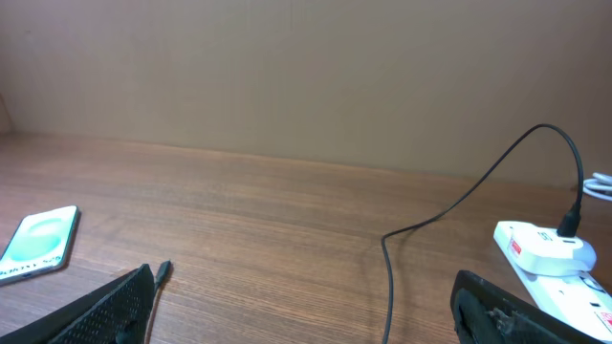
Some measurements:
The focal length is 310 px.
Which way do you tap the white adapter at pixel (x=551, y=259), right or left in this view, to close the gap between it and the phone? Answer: left
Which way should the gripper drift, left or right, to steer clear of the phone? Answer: right
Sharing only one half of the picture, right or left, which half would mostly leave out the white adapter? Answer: left
